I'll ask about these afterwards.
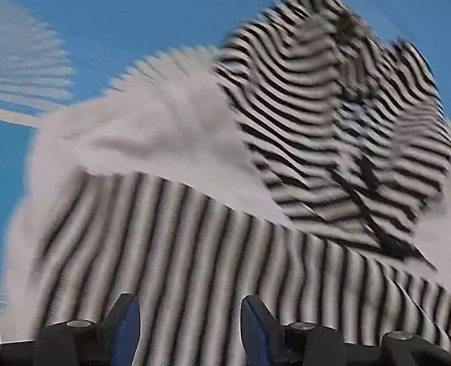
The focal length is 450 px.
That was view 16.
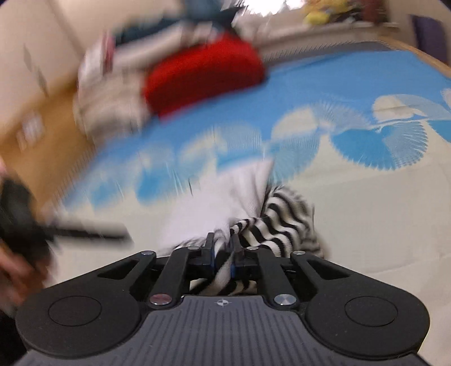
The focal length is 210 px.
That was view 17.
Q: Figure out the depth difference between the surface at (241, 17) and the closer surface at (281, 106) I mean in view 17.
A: 369mm
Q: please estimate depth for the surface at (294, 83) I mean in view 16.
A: 403mm
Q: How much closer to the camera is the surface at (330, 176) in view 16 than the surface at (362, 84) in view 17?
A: 169mm
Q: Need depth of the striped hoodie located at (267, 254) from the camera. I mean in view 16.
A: 291mm
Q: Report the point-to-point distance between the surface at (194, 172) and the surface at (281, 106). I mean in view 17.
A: 362mm
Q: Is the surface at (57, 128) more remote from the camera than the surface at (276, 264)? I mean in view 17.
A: yes
